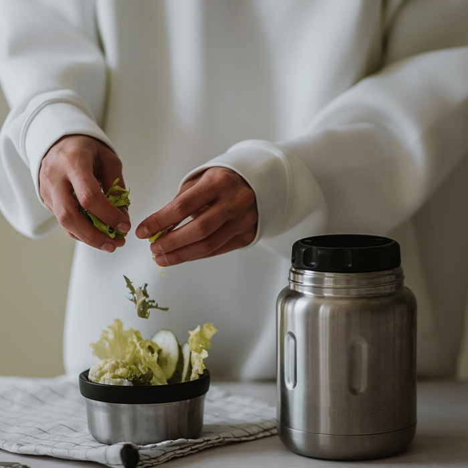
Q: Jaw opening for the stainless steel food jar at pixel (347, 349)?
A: 9.8 cm
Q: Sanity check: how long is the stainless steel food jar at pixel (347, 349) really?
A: 16.2 cm
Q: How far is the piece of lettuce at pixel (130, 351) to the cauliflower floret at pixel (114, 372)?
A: 3.3 cm
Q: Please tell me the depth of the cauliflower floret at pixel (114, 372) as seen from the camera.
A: 71.8 cm
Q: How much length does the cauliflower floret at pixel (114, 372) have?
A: 4.8 cm
